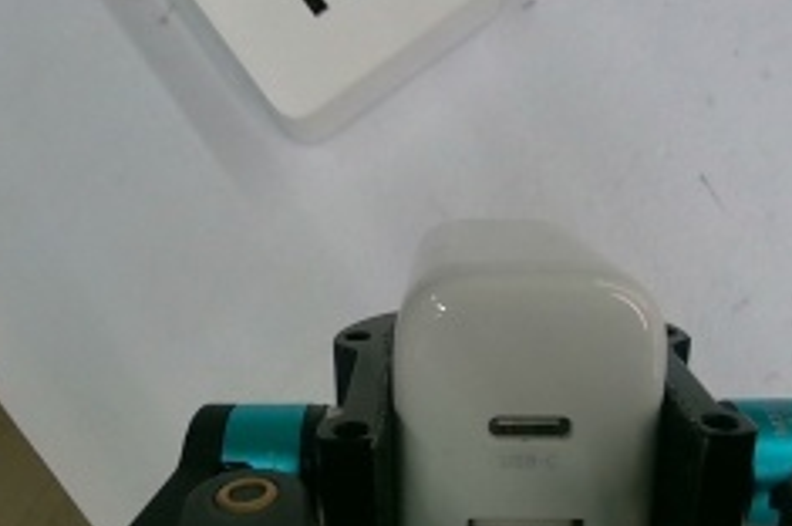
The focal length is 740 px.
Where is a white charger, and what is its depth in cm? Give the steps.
Location: (530, 332)
Opposite edges: (399, 451), (652, 451)
Apparent size = 652 - 399 = 253 px
Physical size ≈ 3.0 cm
Distance from the camera = focal length * physical size / apparent size = 740 * 3.0 / 253 = 8.8 cm
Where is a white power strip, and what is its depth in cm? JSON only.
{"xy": [335, 5], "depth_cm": 21.9}
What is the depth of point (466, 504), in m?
0.09
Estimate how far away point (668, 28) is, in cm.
25.0
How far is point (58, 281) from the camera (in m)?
0.24
